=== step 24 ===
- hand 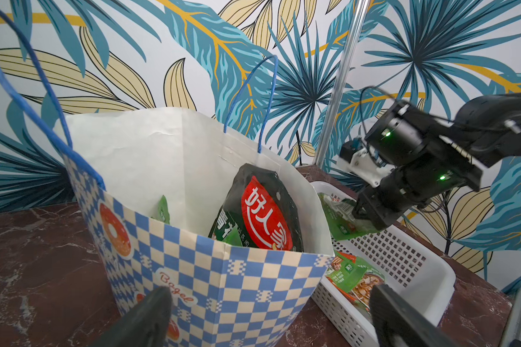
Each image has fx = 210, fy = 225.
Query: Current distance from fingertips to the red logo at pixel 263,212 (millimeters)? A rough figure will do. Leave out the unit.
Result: 155
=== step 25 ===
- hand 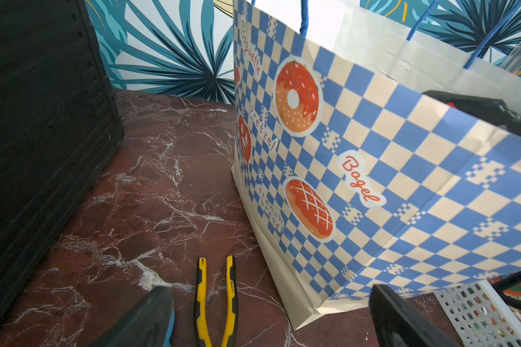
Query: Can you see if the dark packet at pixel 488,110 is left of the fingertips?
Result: No
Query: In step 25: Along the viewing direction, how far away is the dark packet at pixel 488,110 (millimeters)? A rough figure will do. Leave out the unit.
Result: 167
